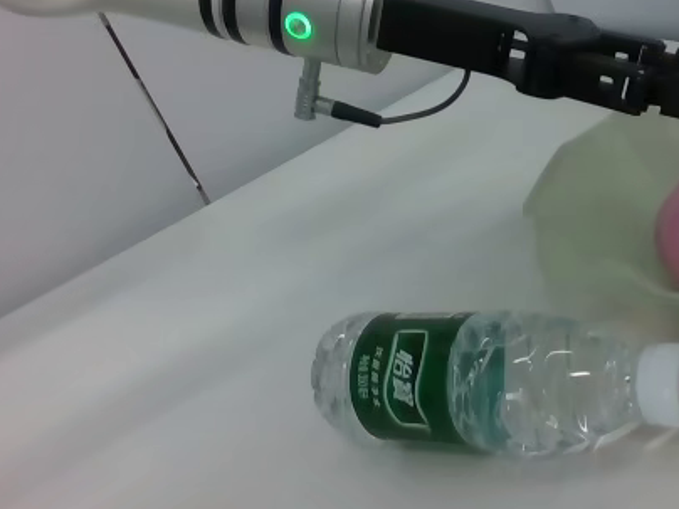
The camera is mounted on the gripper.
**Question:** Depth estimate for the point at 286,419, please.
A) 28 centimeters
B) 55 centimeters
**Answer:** B

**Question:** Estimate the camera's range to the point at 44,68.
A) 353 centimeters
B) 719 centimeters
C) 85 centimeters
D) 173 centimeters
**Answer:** C

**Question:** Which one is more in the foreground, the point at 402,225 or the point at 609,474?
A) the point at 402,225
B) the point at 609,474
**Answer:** B

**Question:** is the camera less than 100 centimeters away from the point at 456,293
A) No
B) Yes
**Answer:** B

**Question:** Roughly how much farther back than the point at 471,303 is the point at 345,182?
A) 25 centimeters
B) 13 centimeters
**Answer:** A

